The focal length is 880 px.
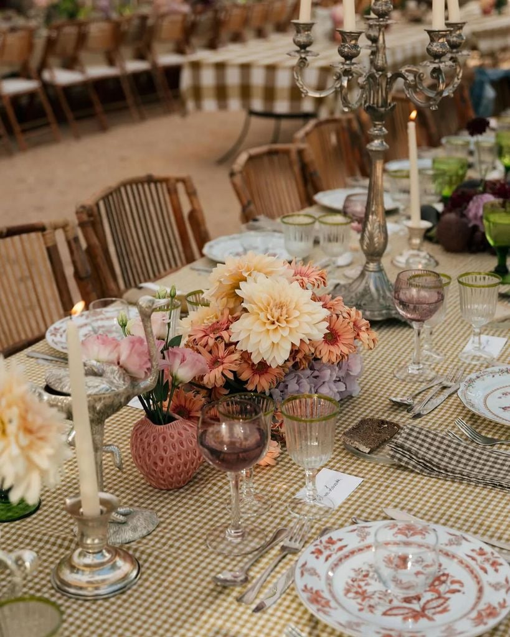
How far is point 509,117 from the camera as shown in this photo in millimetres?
3158

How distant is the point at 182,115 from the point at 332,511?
6.77m

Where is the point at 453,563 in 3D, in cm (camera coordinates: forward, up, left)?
(100, -28, -22)

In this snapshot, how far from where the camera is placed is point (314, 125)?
312 centimetres

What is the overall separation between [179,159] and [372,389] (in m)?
5.25

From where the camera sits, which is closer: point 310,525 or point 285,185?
point 310,525

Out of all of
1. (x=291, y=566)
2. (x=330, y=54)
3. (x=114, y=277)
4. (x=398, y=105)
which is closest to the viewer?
(x=291, y=566)

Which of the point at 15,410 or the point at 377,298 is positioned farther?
the point at 377,298

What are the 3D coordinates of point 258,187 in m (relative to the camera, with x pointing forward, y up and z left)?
(2.76, 0.41, -0.01)

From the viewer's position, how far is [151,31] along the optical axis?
768 cm

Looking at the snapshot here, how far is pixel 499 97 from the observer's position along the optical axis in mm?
4773

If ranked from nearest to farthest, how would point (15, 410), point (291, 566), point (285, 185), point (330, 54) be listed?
1. point (15, 410)
2. point (291, 566)
3. point (285, 185)
4. point (330, 54)

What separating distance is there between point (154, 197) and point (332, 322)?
1319 millimetres

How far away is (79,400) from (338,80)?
0.99 m

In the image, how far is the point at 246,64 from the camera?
5320mm

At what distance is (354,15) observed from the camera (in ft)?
5.20

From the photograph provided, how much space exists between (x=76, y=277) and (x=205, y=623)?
1.25 meters

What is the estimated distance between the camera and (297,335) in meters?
1.23

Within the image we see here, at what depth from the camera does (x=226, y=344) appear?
129 centimetres

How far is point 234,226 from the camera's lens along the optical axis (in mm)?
4902

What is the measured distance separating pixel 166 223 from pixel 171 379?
1424mm

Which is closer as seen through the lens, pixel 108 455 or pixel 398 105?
pixel 108 455

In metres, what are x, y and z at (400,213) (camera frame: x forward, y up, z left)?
(2.44, 0.29, -0.40)
